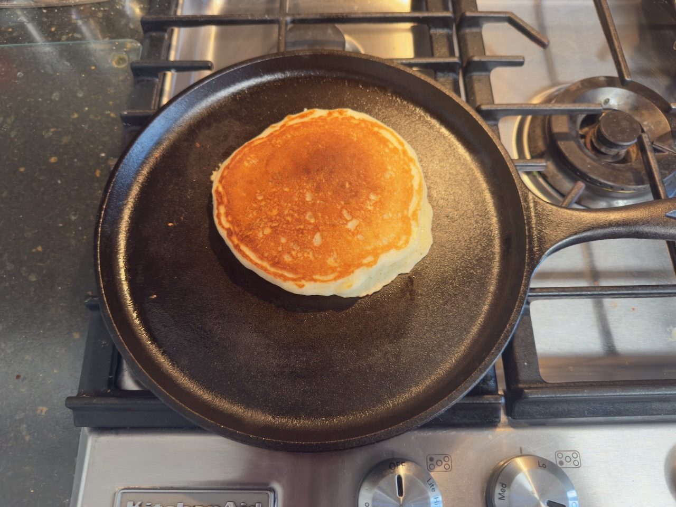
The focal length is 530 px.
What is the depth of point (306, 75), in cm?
38.9
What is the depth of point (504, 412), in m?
0.31
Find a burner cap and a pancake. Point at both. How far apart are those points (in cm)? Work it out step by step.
Burner cap: at (615, 132), depth: about 35.1 cm
Pancake: at (325, 204), depth: about 33.3 cm
Difference across the image: about 19.7 cm
Depth difference = 35.1 - 33.3 = 1.8 cm
Straight-line distance = sqrt(difference across the image^2 + depth difference^2) = sqrt(19.7^2 + 1.8^2) = 19.8 cm
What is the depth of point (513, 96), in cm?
40.8
